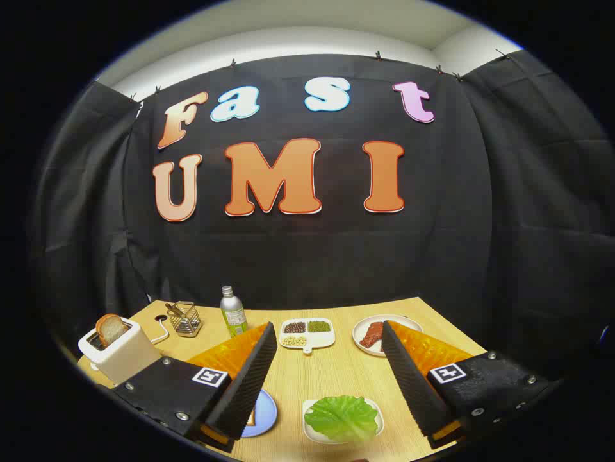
Estimate depth: the spot at column 290, row 273.
(A) 0.364 m
(B) 0.789 m
Answer: B
Estimate depth: the white plate located at column 362, row 329.
(A) 0.137 m
(B) 0.342 m
(C) 0.539 m
(D) 0.217 m
Answer: C
Estimate depth: the white divided dish located at column 307, row 334.
(A) 0.805 m
(B) 0.356 m
(C) 0.535 m
(D) 0.236 m
Answer: C
Estimate depth: the green-labelled bottle located at column 232, row 312.
(A) 0.809 m
(B) 0.492 m
(C) 1.329 m
(D) 2.184 m
Answer: B
